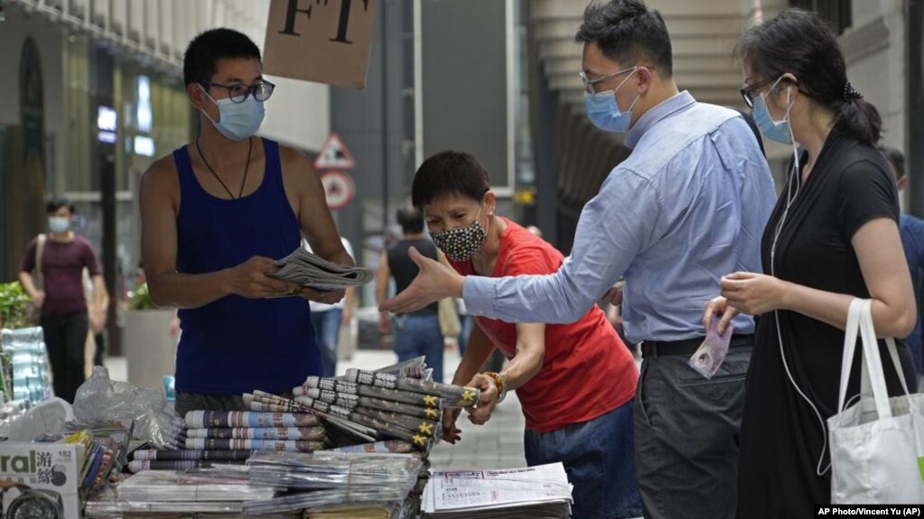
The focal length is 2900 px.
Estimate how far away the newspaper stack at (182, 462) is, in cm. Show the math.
Edges: (128, 462), (251, 455)
Actual size ≈ 29.9 cm
Size in the image = √((251 − 128)² + (462 − 455)²) = 123 px
Distance from the camera = focal length × actual size ÷ size in the image = 2900 × 29.9 ÷ 123 = 705.0 cm
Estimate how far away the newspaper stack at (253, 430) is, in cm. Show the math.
Edges: (182, 431), (326, 432)
Actual size ≈ 35.2 cm
Size in the image = √((326 − 182)² + (432 − 431)²) = 144 px
Distance from the camera = focal length × actual size ÷ size in the image = 2900 × 35.2 ÷ 144 = 708.9 cm
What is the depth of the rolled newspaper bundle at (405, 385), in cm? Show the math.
Edges: (344, 375), (479, 399)
Actual size ≈ 34.0 cm
Size in the image = √((479 − 344)² + (399 − 375)²) = 137 px
Distance from the camera = focal length × actual size ÷ size in the image = 2900 × 34.0 ÷ 137 = 719.7 cm
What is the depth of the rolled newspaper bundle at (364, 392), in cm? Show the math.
Edges: (307, 380), (441, 403)
Actual size ≈ 33.4 cm
Size in the image = √((441 − 307)² + (403 − 380)²) = 136 px
Distance from the camera = focal length × actual size ÷ size in the image = 2900 × 33.4 ÷ 136 = 712.2 cm
